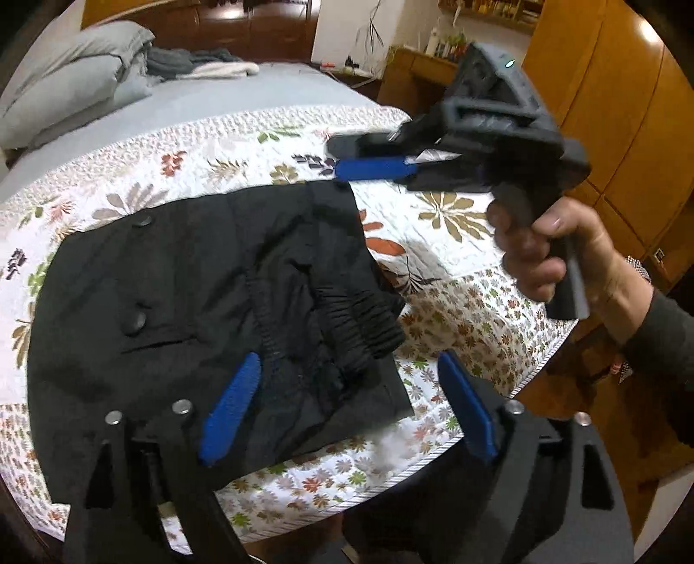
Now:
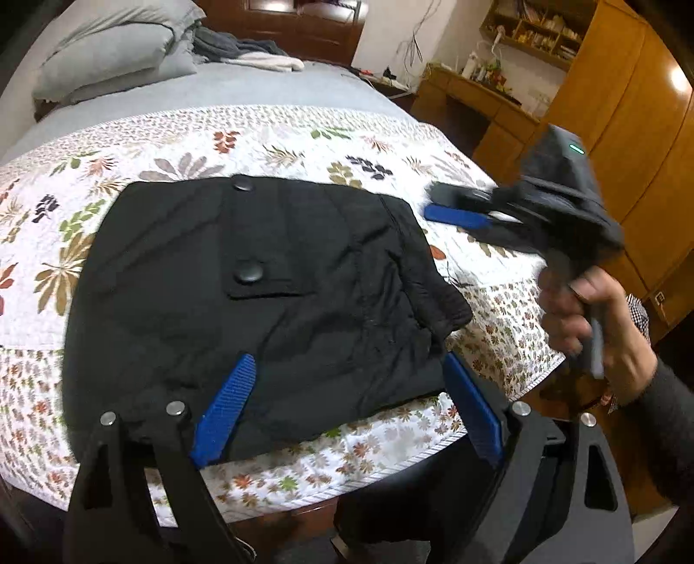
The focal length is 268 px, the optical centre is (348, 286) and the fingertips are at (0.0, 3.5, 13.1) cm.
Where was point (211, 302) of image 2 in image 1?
[113, 356]
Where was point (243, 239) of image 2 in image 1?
[133, 282]
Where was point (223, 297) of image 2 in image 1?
[118, 351]
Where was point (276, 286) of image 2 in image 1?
[158, 334]
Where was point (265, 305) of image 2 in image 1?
[154, 355]
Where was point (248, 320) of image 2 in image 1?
[142, 375]
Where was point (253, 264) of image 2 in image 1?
[139, 311]
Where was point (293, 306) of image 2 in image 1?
[181, 354]
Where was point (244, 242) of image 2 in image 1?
[134, 286]
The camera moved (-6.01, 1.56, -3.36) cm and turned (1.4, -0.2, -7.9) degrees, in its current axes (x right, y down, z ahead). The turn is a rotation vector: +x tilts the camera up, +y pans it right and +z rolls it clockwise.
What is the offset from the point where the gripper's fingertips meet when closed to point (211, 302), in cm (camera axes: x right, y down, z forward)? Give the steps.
Same point in image 1: (113, 356)
Lens distortion: too large to triangulate
Depth by eye ~ 13.6 cm
Right of the camera ~ -7.7 cm
Down from the camera ~ 0.9 cm
From the fingertips = (right, down, depth) - fingertips = (-7.7, 0.9, 13.6) - (0.0, 3.5, 13.1) = (-7.7, -2.6, 0.5) cm
Between the fingers? no
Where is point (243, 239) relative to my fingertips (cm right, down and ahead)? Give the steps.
Same point in image 1: (133, 282)
Lens distortion: too large to triangulate
Depth by eye ~ 16.2 cm
Right of the camera ~ -6.8 cm
Down from the camera ~ -3.0 cm
From the fingertips = (right, down, depth) - fingertips = (-6.8, -3.0, 16.2) - (0.0, 3.5, 13.1) = (-6.8, -6.5, 3.1) cm
Between the fingers? no
